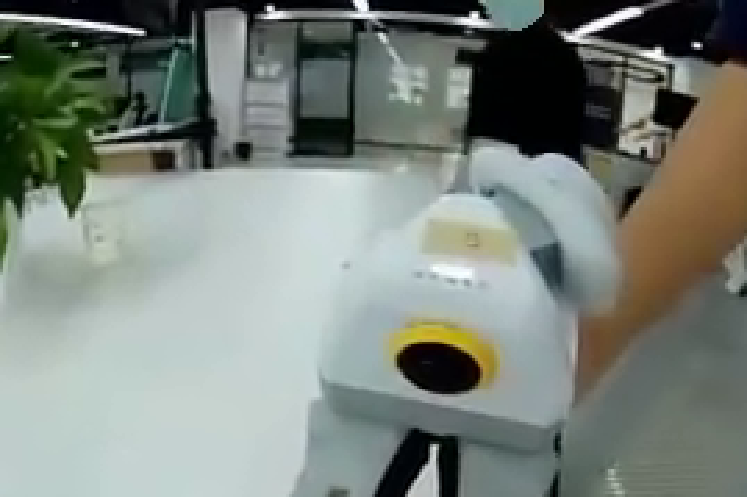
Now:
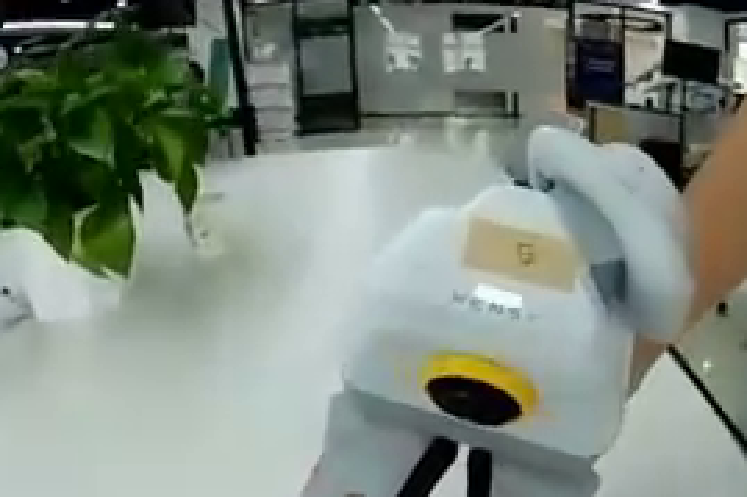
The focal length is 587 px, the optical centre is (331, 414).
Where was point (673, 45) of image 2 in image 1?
[667, 95]
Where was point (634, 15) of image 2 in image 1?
[637, 64]
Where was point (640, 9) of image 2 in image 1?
[643, 58]
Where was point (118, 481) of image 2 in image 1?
out of view
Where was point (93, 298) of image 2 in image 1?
out of view
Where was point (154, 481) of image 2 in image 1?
out of view
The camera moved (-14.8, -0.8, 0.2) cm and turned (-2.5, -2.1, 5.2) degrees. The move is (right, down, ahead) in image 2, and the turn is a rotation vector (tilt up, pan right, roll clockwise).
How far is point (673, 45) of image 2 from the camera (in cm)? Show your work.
Match in image 1: (667, 95)
Lens distortion: too large to triangulate
Depth ~ 349.9 cm
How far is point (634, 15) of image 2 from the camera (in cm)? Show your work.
Match in image 1: (637, 64)
Lens distortion: too large to triangulate
Depth ~ 443.4 cm
